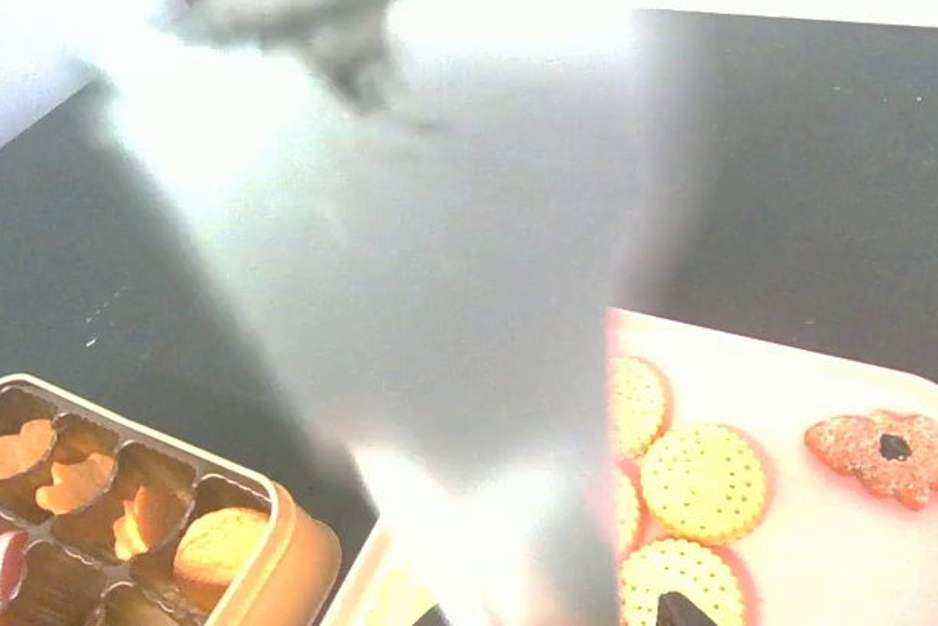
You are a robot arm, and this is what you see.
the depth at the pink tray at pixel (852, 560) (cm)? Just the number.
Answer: 24.0
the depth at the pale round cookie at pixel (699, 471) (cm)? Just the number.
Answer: 26.1
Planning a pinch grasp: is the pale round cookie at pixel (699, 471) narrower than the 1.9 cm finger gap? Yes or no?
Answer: No
